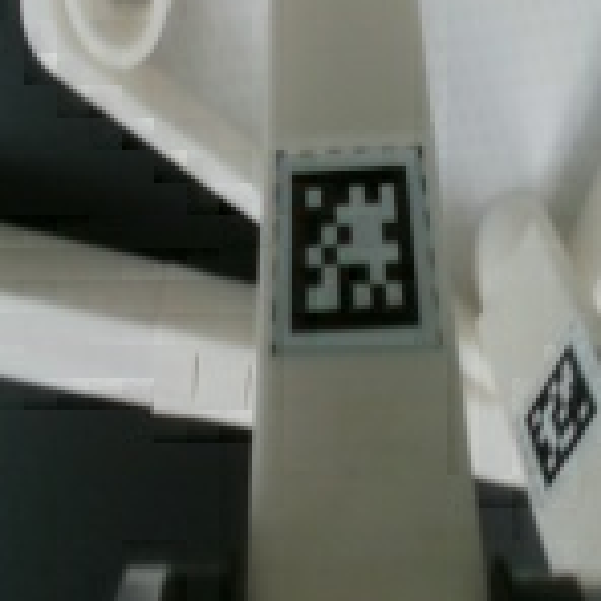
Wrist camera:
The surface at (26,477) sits 283 millimeters from the camera.
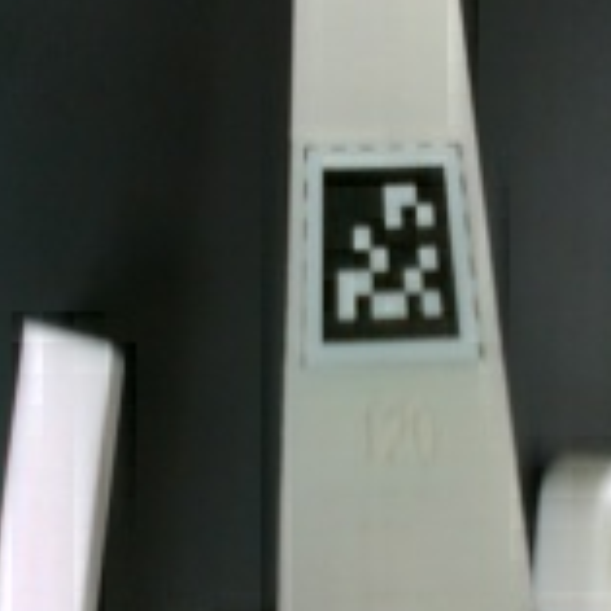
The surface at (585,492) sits 179 millimeters from the camera.
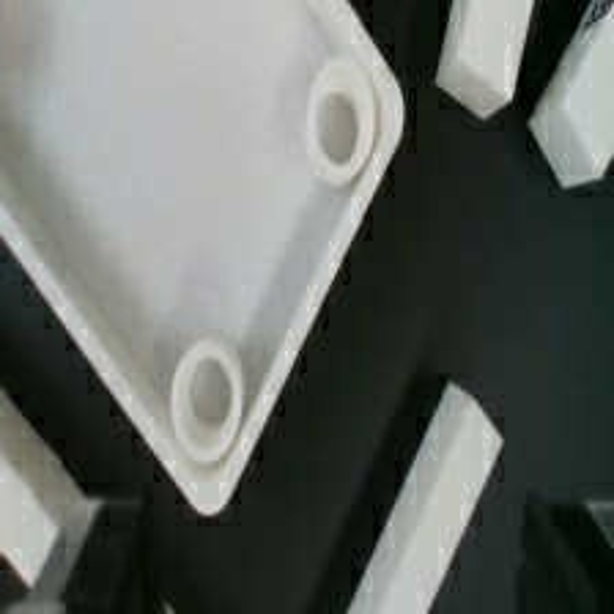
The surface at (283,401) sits 240 millimeters from the camera.
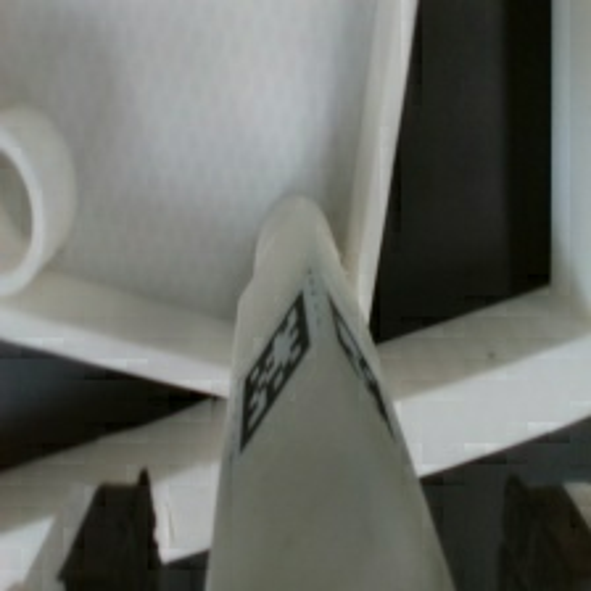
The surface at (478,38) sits 162 millimeters from the camera.
